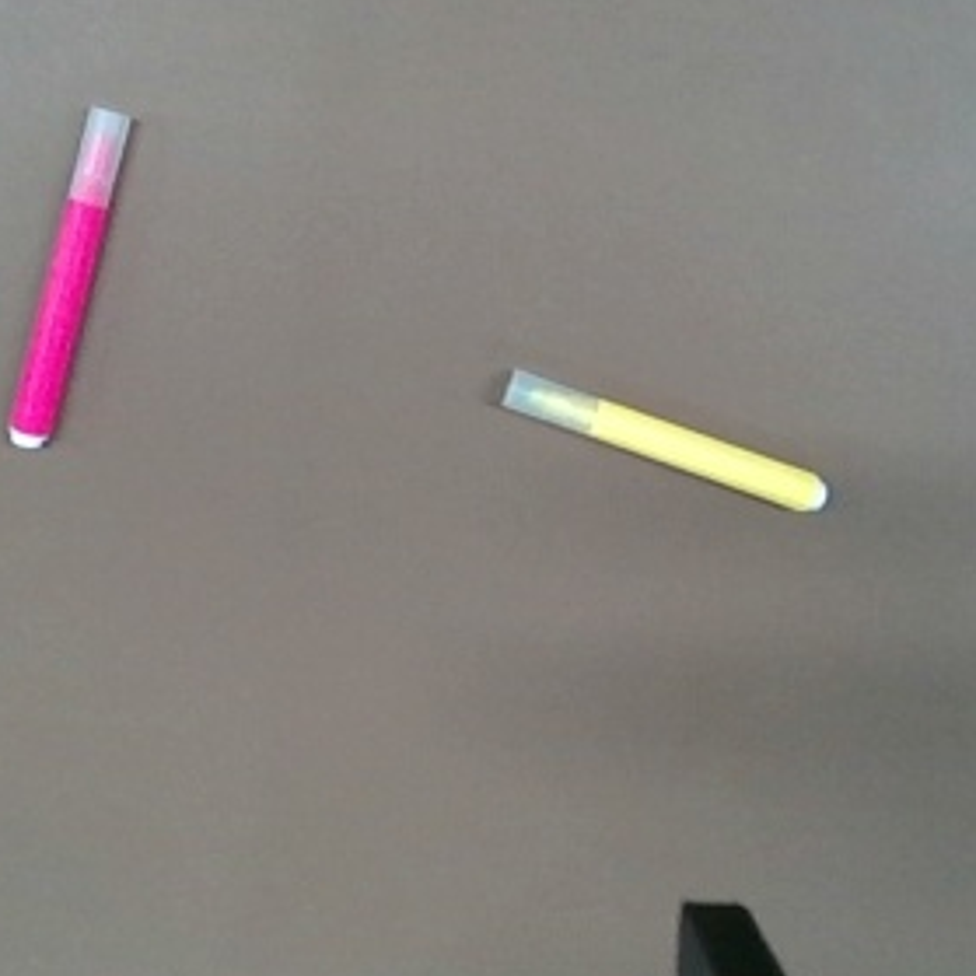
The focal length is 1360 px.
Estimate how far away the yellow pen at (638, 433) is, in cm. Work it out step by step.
True size: about 13.3 cm
Opposite edges: (506, 386), (826, 500)
Size in the image = sqrt((826 - 506)^2 + (500 - 386)^2) = 340 px
Distance = focal length * true size / size in the image = 1360 * 13.3 / 340 = 53.2 cm
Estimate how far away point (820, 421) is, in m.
0.53
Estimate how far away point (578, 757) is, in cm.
56.1
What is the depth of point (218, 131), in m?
0.51
